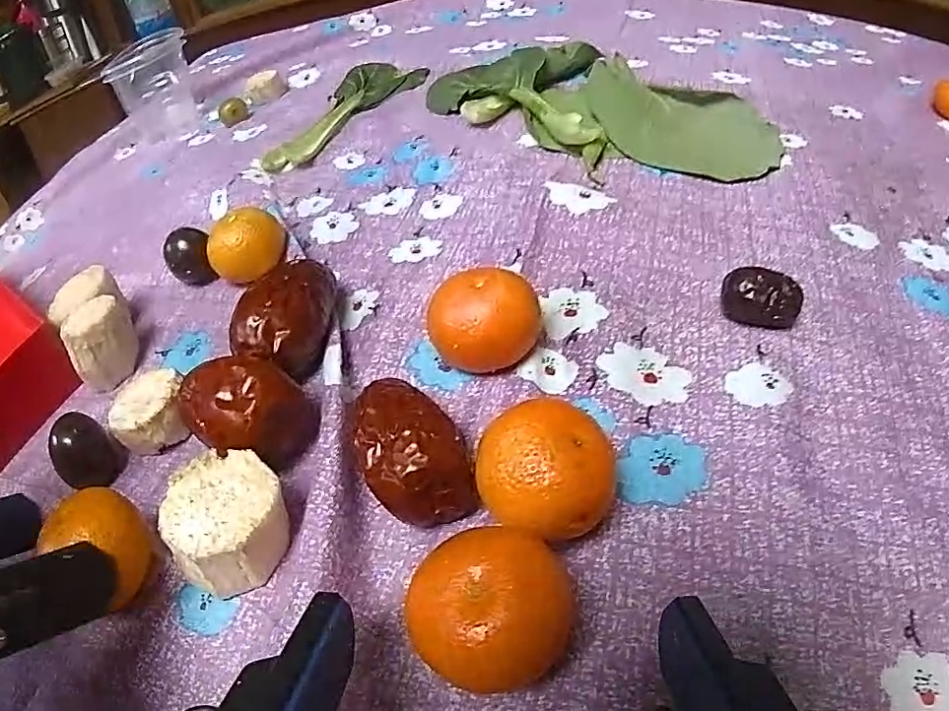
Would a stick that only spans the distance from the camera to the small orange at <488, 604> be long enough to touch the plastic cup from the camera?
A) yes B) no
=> B)
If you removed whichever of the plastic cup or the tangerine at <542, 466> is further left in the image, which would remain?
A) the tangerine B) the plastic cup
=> A)
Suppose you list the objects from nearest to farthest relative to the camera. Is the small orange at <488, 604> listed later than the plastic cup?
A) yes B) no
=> B)
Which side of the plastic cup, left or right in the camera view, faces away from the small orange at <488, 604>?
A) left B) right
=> A)
